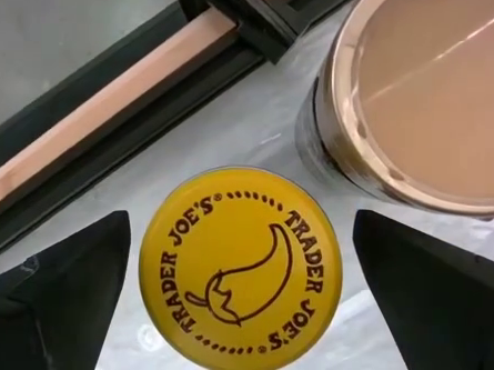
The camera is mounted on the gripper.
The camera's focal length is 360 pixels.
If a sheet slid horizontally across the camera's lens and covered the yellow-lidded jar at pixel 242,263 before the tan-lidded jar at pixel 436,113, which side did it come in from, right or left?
Left.
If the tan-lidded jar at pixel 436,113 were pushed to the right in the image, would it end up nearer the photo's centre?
No.
